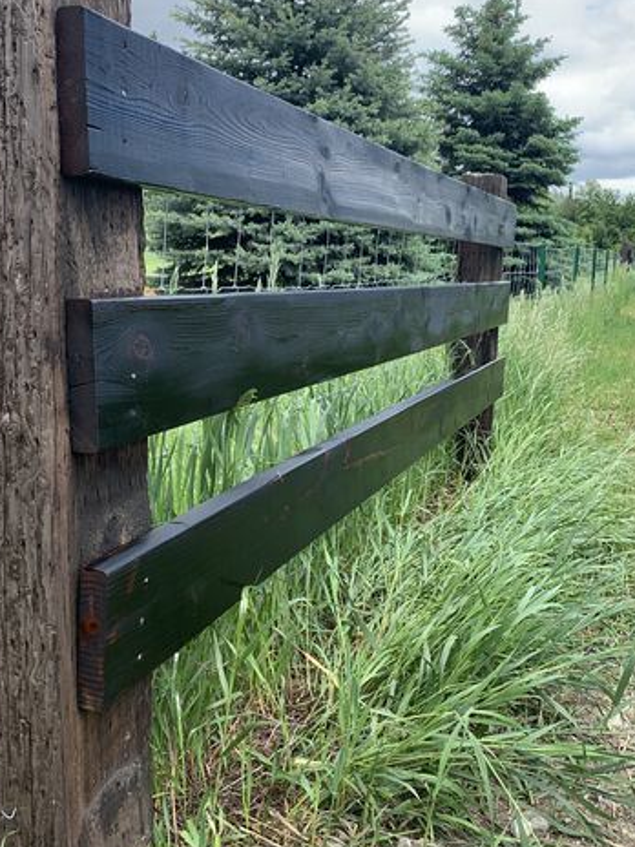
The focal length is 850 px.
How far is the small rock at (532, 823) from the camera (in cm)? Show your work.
Endpoints: (511, 823), (549, 823)
Actual span ≈ 7.8 cm
Span in pixels = 549 - 511 = 38 px
Depth = focal length * actual span / span in pixels = 850 * 7.8 / 38 = 174.5 cm
